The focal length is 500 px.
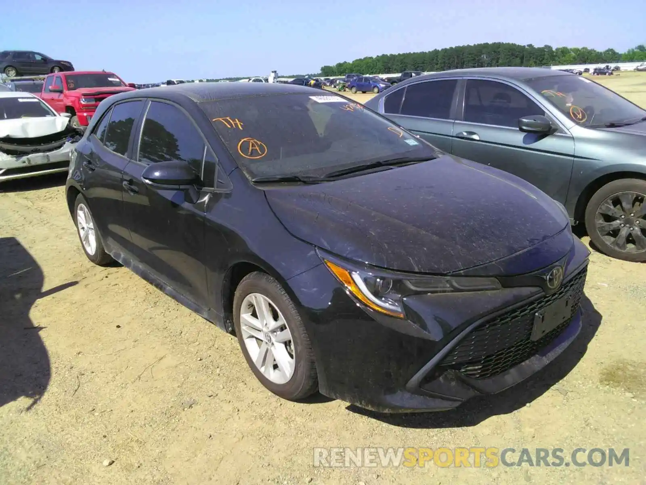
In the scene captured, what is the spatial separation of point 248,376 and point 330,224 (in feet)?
3.95

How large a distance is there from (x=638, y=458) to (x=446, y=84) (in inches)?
178

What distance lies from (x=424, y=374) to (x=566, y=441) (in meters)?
0.84

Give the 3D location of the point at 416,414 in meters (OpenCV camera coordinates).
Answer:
(0.50, 0.92, 2.66)

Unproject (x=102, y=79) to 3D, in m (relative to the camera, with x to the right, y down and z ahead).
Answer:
(-6.17, -4.57, 13.98)

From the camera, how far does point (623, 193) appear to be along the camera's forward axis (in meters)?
4.32

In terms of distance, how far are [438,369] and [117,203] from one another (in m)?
2.88

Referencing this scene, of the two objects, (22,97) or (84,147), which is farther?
(22,97)

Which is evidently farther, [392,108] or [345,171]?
[392,108]

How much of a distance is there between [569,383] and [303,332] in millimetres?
1571

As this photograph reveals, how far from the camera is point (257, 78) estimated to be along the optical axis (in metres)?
30.3

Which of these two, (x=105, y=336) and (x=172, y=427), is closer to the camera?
(x=172, y=427)

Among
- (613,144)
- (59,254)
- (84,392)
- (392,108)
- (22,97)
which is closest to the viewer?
(84,392)

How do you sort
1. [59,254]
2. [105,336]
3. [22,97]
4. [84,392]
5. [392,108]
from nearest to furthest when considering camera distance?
[84,392] < [105,336] < [59,254] < [392,108] < [22,97]

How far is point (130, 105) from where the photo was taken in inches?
160

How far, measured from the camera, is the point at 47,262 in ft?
16.9

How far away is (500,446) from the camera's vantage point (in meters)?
2.41

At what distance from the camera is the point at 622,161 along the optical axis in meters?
4.32

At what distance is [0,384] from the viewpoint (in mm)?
3156

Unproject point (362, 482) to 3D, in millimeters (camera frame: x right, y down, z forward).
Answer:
(178, 1086, 2264)

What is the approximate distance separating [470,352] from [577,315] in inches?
40.6

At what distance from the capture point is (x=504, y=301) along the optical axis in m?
2.25

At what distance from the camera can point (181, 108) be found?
336 centimetres
